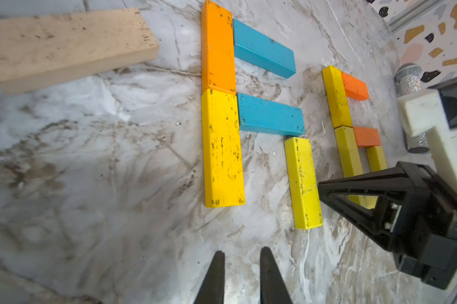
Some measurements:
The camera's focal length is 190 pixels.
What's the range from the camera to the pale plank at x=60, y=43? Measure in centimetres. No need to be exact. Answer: 10 centimetres, roughly.
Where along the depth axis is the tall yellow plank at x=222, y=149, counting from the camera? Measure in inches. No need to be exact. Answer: It's roughly 6 inches from the lens.
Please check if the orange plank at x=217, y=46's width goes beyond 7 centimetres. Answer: No.
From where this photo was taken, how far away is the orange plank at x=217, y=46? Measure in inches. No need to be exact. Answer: The depth is 7 inches.
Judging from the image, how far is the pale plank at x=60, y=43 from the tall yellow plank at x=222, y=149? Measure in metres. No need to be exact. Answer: About 0.11 metres apart.
